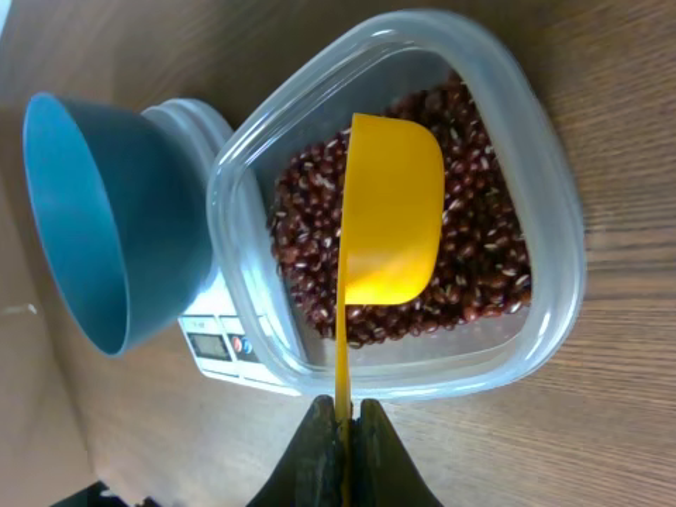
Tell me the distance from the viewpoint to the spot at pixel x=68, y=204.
359 mm
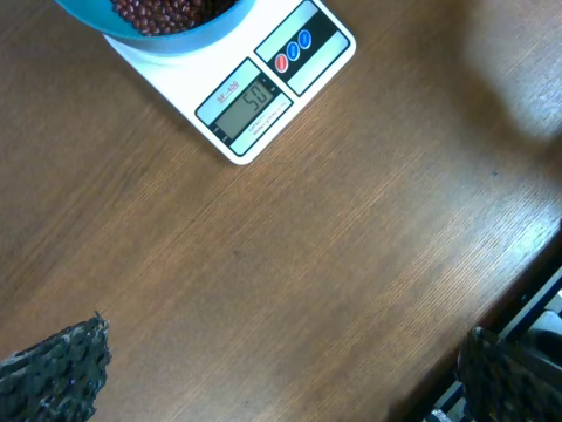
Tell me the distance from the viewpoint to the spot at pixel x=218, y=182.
345 mm
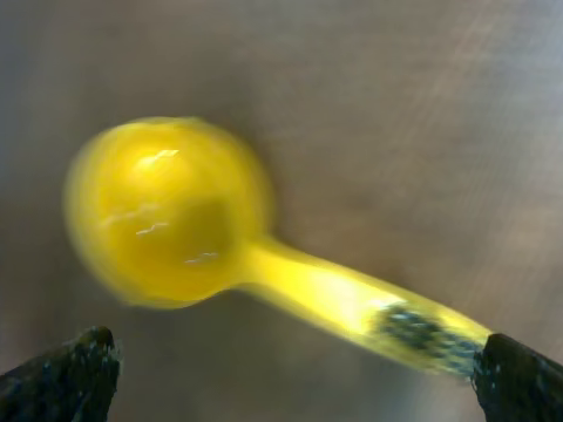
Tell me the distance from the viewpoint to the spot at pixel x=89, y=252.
193 mm
